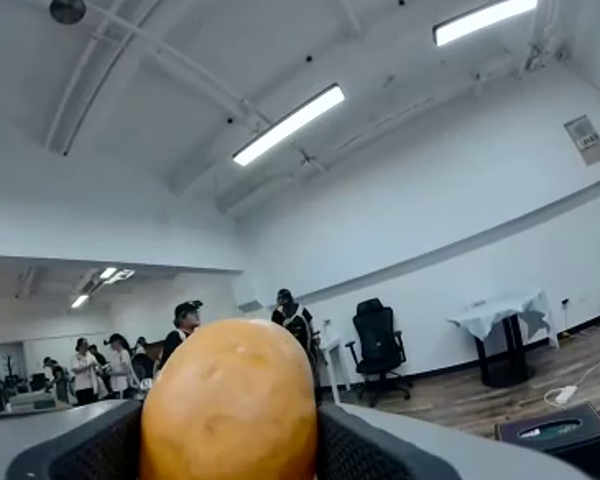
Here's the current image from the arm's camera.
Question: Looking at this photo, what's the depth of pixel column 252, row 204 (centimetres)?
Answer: 427.6

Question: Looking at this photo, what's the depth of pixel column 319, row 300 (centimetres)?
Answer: 372.3

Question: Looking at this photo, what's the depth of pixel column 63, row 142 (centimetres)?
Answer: 190.0

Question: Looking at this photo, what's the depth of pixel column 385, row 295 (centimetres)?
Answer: 335.3

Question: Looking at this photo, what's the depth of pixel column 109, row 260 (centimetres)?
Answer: 206.4

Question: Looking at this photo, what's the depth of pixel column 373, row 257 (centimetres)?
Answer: 345.4

